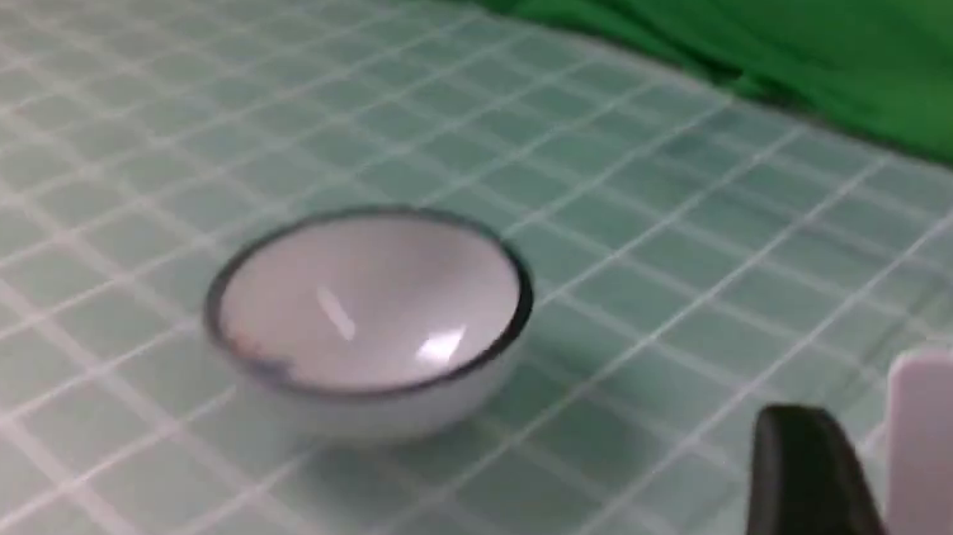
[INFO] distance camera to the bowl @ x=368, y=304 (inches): 17.0
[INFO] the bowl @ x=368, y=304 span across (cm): 10.7
